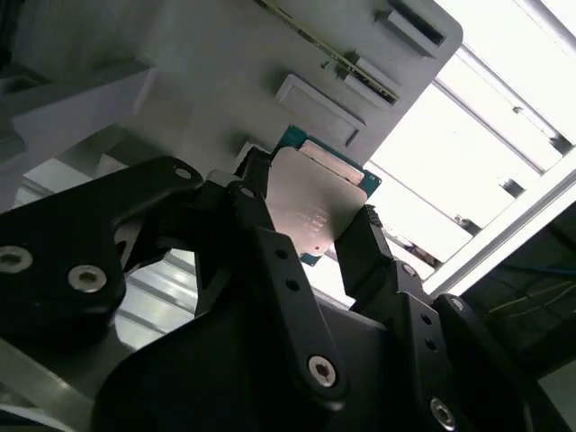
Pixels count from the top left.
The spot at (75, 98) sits 0.14 m from the camera.
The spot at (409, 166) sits 0.25 m from the camera.
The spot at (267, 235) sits 0.09 m from the camera.
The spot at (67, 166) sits 0.25 m from the camera.
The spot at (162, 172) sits 0.10 m from the camera.
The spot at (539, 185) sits 0.25 m from the camera.
